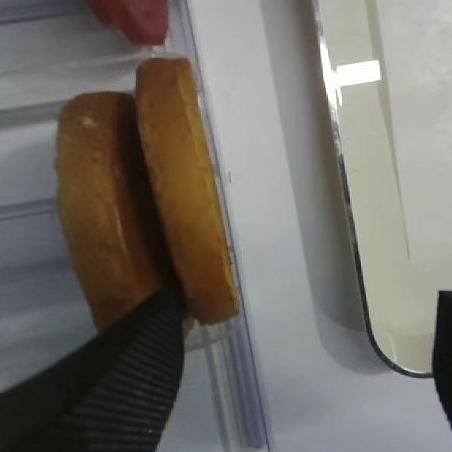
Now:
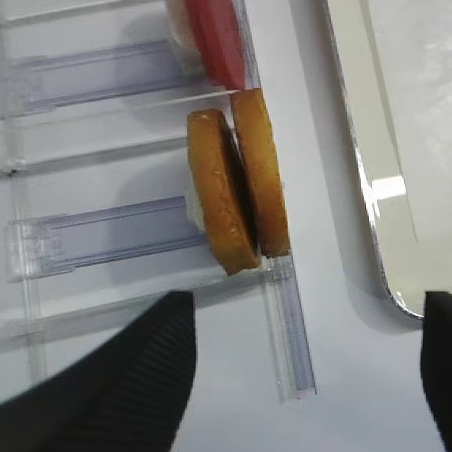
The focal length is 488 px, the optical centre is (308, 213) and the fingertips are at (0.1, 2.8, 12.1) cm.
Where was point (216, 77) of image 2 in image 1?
[115, 26]
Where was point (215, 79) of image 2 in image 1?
[113, 27]
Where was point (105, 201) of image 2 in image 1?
out of view
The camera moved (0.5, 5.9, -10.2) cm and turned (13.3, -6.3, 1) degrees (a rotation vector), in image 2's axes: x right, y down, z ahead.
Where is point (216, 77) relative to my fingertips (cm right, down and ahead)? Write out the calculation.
In image 1: (115, 26)
Lens distortion: small
Without the rotation = (115, 26) rotated by (-13.3, 6.3, -1) degrees = (182, 154)
Shift in y = 154 - 77 = 77 px
Pixels from centre = 154 - 213 = -59 px
Depth = (focal length * move down - pixels from centre * move ahead) / shift = (488 * 5.9 - (-59) * (-10.2)) / 77 = (2879.2 - 601.8) / 77 = 2277.4 / 77 = 29.6 cm
Right of the camera = (x - centre x) * depth / focal length = (216 - 308) * 29.6 / 488 = -5.6 cm
Down from the camera = (y - centre y) * depth / focal length = (77 - 213) * 29.6 / 488 = -8.2 cm
From the fingertips = (right, down, depth) - fingertips = (-5.6, -8.2, 29.6) - (0.1, 2.8, 12.1) = (-5.7, -11.0, 17.5) cm
Between the fingers? no
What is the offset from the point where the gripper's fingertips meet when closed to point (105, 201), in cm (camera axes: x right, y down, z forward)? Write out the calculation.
In image 1: out of view, so can't triangulate
Depth by eye ≈ 33.4 cm
Right of the camera ≈ -13.7 cm
Down from the camera ≈ -0.8 cm
From the fingertips = (right, down, depth) - fingertips = (-13.7, -0.8, 33.4) - (0.1, 2.8, 12.1) = (-13.8, -3.6, 21.3) cm
Between the fingers? no
